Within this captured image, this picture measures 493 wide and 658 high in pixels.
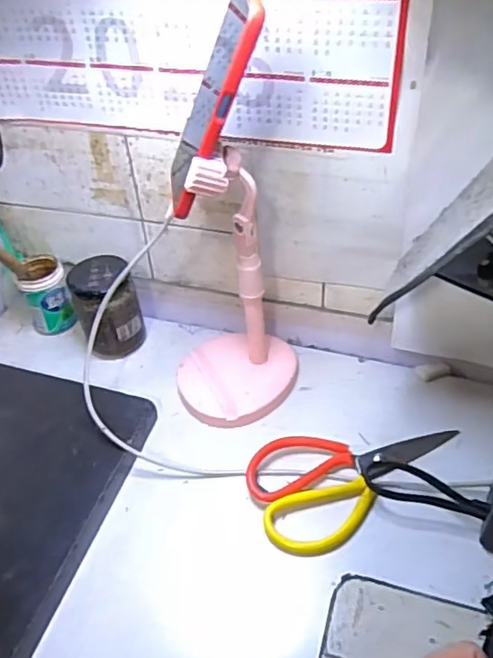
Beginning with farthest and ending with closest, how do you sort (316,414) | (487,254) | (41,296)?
(41,296) > (316,414) > (487,254)

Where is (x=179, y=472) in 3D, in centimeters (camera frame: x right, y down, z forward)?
(-6.3, 13.4, 55.5)

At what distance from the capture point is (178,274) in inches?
26.81

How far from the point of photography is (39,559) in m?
0.478

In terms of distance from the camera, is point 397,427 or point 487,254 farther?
point 397,427

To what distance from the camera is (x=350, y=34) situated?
449mm

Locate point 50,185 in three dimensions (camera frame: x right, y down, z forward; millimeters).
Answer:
(-217, -159, 652)

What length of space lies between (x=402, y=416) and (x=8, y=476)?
374 millimetres

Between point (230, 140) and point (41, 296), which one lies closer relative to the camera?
point (230, 140)

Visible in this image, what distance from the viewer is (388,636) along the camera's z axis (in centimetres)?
43.4

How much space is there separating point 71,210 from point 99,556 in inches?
14.73

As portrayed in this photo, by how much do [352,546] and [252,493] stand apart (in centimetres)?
9.7

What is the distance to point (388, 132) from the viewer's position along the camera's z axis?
48.8 centimetres

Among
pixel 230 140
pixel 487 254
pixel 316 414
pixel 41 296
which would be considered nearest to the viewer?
pixel 487 254

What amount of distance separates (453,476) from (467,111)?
0.967 feet

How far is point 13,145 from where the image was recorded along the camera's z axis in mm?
634

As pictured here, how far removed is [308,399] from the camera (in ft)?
1.988

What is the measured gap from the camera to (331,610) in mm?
456

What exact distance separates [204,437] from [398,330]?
230 millimetres

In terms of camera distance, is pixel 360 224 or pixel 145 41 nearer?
pixel 145 41

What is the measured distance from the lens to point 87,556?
50.0 cm

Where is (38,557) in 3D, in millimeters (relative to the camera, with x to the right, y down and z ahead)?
(-168, 184, 480)

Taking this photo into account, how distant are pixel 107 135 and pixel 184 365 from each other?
9.75 inches
